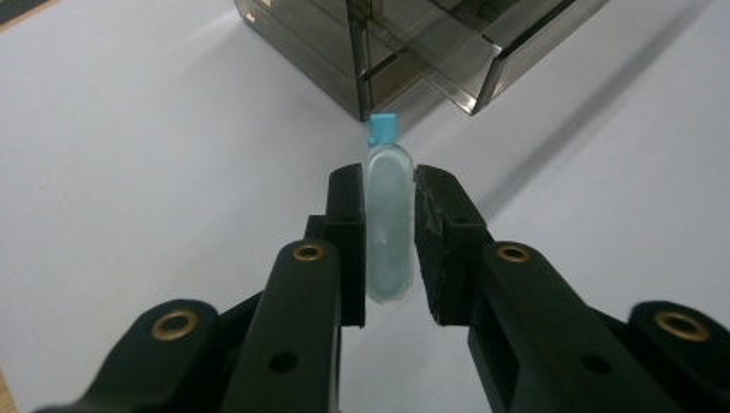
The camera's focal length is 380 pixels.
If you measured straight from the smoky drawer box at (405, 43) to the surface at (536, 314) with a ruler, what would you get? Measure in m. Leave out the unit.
0.126
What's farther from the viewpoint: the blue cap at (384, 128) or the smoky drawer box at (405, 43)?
smoky drawer box
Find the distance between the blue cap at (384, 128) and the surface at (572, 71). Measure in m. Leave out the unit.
0.196
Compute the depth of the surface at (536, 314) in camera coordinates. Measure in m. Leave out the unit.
0.060
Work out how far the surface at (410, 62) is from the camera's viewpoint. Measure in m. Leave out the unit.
0.157
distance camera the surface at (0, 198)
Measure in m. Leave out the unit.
0.220
